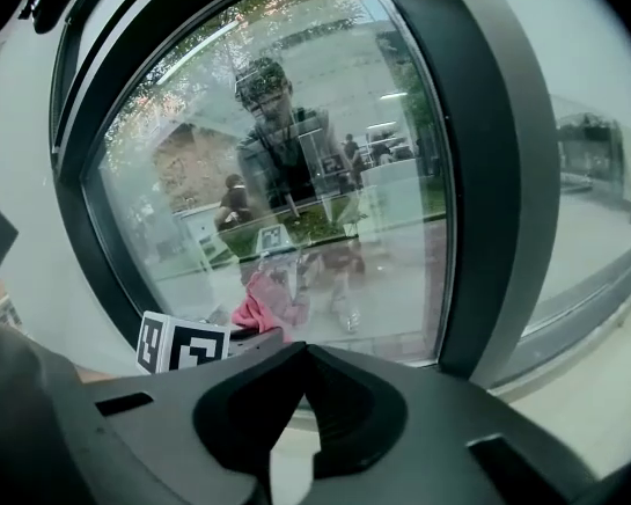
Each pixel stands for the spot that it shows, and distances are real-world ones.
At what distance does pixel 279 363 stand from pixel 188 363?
0.12m

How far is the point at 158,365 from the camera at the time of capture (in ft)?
0.33

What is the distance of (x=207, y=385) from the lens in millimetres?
48

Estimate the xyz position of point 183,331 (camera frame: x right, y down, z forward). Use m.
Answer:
(-0.120, 0.072, 0.126)

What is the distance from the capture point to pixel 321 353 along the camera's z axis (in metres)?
0.09

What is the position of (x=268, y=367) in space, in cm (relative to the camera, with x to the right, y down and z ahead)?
(-2.1, 5.2, 6.8)

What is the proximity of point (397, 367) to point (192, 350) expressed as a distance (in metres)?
0.17

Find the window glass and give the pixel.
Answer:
[287, 196]

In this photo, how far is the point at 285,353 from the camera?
84mm

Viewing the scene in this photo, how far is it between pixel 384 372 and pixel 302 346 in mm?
49

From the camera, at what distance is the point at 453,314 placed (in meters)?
0.23

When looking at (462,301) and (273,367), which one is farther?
(462,301)

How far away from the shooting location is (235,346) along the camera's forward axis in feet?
0.61

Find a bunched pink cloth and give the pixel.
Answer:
(264,306)

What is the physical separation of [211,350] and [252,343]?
7.4cm

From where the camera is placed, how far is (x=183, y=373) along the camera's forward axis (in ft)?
0.17

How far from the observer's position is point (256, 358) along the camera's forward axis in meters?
0.07

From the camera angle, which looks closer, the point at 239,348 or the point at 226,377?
the point at 226,377

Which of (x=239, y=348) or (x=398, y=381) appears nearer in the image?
(x=398, y=381)
